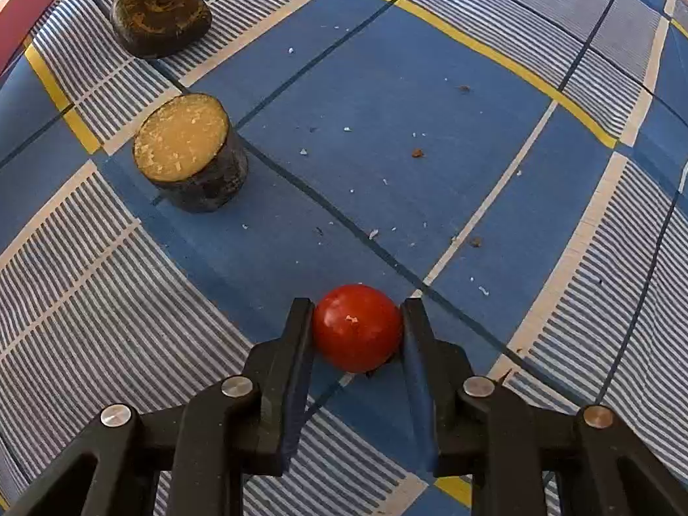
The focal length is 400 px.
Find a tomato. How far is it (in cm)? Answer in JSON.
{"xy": [355, 319], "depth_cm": 10.7}
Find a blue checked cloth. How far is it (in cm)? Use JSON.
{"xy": [621, 213], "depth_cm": 14.4}
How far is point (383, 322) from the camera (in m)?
0.108
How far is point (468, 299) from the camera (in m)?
0.131
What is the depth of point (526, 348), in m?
0.123
